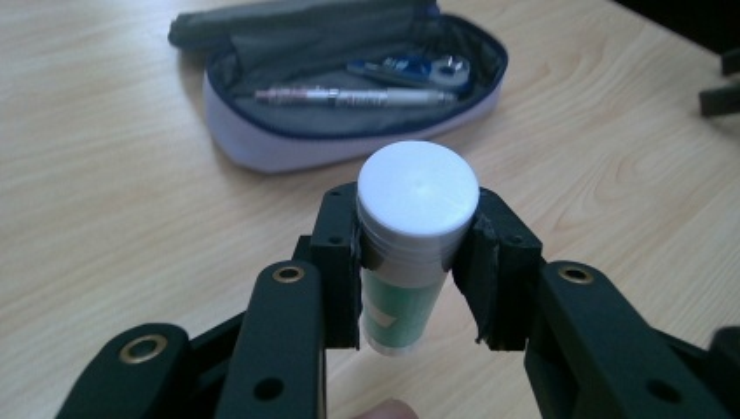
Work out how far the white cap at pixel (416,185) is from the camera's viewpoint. It's roughly 9.2 cm from the lens.
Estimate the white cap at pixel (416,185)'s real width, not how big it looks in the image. Probably around 2.8 cm.
